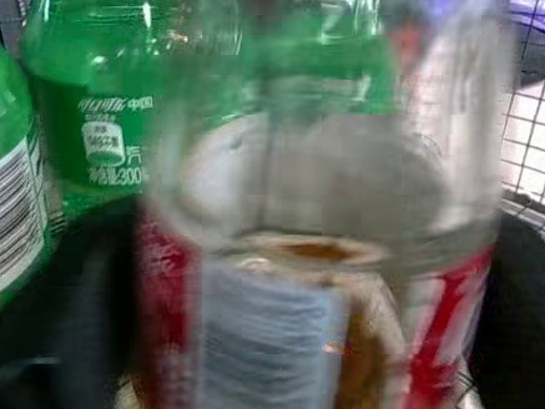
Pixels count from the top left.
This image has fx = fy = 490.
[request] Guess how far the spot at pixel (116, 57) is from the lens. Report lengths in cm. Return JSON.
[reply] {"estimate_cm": 12.0}
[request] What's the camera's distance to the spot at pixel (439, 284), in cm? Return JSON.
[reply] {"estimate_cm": 6.3}
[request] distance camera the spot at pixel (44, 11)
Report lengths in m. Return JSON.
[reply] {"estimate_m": 0.125}
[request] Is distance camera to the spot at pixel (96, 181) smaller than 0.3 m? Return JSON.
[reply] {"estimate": true}
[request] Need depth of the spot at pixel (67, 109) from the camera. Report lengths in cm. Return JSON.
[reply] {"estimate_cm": 12.4}
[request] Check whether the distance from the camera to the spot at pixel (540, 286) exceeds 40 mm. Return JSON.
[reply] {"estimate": true}
